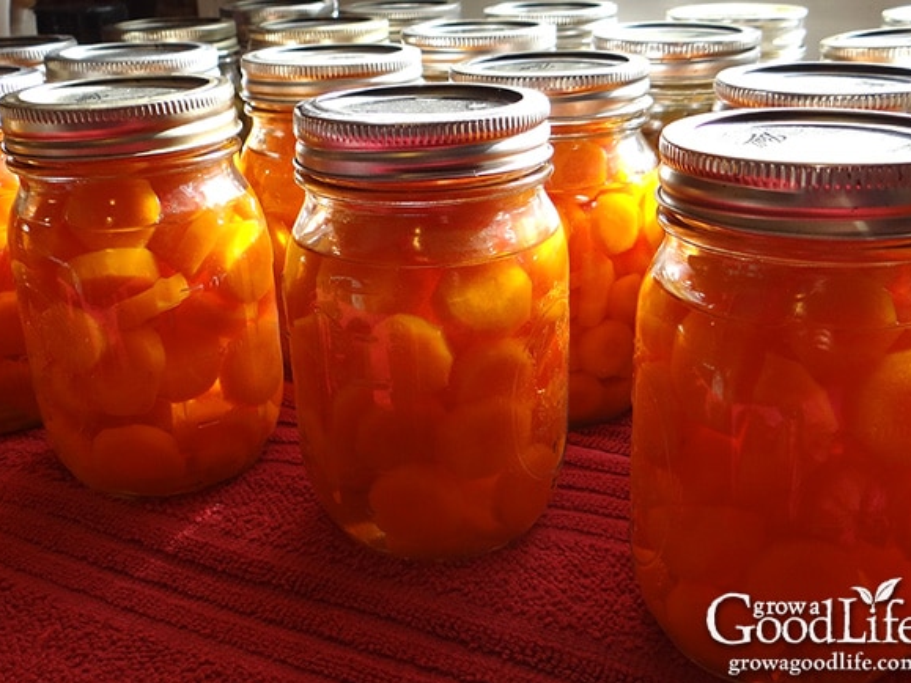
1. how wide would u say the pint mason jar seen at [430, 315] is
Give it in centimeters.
8.2
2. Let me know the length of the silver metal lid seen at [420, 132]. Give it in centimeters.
7.0
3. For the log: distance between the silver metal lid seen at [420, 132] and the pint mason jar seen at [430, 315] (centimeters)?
5.4
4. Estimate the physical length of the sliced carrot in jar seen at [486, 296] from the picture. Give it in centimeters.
2.8
